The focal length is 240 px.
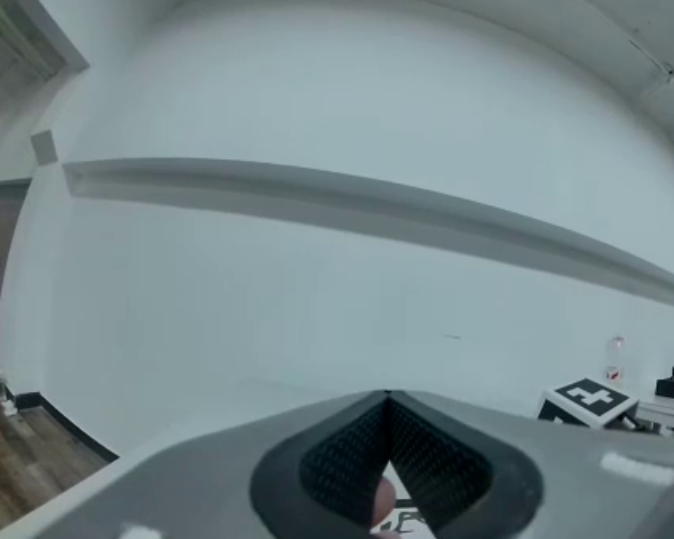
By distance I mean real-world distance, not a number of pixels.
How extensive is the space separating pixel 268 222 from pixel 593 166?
1.58 m

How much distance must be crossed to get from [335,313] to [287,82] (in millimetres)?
967

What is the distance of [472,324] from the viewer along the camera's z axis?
2.615ft

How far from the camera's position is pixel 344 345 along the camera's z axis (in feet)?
2.69

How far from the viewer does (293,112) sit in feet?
2.75

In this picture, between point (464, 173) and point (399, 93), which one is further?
point (399, 93)

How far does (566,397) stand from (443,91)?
45.88 inches

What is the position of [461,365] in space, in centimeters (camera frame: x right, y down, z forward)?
(44.9, 36.4, 77.3)

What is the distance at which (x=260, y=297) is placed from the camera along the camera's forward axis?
873 millimetres

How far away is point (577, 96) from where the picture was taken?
82.4cm

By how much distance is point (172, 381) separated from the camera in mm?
835

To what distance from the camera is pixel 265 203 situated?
0.94 meters

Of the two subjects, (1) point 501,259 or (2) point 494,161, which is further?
(1) point 501,259

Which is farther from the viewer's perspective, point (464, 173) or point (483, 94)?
point (483, 94)

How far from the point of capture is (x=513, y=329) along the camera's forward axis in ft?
2.55

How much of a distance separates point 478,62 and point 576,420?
151.6cm

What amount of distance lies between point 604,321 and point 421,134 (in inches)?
50.01

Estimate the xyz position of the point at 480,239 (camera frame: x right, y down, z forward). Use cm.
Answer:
(57.2, -12.2, 85.0)

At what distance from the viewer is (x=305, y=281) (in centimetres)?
87.3

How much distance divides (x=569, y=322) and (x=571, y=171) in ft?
2.34

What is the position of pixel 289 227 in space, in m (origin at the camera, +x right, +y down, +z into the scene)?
(-0.183, -0.160, 0.916)
